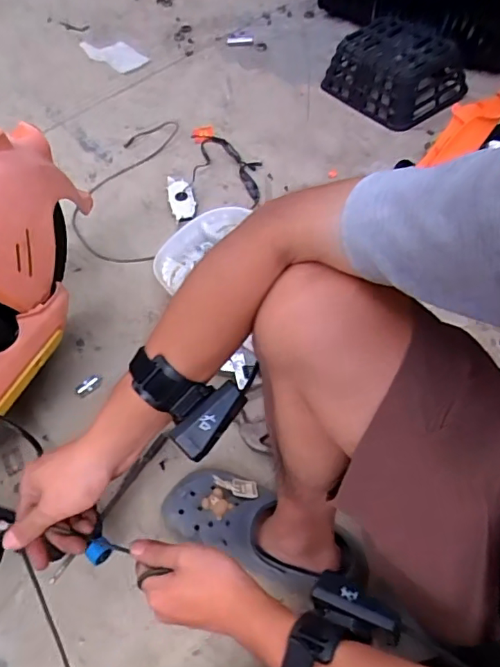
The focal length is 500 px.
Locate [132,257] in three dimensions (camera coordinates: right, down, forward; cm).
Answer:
(-24.5, -15.8, 104.3)

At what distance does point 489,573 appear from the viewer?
14.14 inches

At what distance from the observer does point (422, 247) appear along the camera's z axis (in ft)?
0.988

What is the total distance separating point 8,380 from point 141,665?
0.382 m

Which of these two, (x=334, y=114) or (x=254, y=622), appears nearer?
(x=254, y=622)

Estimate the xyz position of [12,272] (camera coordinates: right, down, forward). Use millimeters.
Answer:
(-284, -73, 599)

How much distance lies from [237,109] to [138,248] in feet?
1.837

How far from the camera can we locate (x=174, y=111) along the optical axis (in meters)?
1.350

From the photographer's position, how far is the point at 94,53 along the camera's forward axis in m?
1.676

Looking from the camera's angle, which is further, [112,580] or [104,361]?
[104,361]

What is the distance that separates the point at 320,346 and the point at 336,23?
167.7 centimetres

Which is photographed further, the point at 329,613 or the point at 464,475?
the point at 329,613

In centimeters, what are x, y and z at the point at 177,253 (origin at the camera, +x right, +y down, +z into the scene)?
(-14.5, -16.1, 100.4)

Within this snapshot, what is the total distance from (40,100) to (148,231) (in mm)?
601

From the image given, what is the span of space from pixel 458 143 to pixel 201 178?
554mm

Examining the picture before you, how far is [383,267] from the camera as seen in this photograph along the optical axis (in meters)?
0.317

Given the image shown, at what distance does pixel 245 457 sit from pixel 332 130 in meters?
0.912

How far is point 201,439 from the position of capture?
40.8cm

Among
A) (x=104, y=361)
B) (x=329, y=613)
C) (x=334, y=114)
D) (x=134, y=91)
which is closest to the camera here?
(x=329, y=613)

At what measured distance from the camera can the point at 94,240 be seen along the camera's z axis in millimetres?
1065

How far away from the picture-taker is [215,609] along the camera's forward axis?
0.391m

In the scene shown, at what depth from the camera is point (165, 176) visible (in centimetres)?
119.3

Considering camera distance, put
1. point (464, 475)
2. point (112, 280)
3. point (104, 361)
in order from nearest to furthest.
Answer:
point (464, 475), point (104, 361), point (112, 280)
